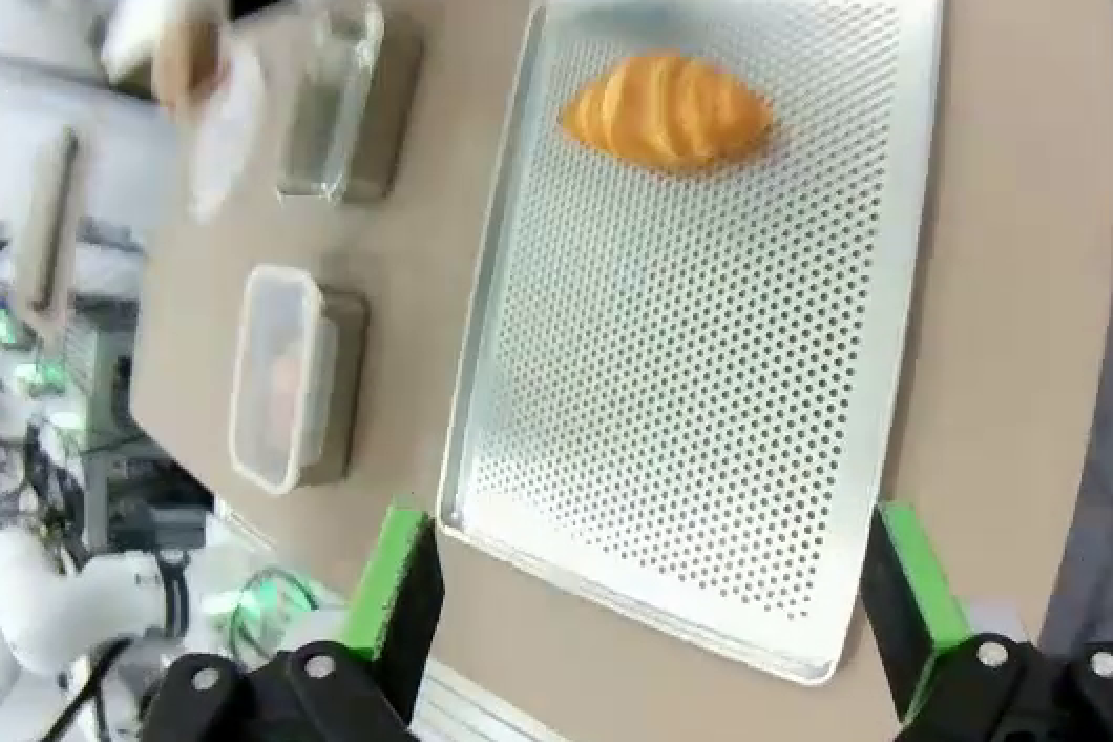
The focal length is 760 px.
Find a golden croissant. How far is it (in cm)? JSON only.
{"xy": [662, 112], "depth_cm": 41.7}
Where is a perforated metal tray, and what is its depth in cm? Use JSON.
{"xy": [673, 419], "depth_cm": 43.8}
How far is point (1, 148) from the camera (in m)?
2.007
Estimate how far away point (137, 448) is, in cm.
189.8
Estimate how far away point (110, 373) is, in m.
1.790
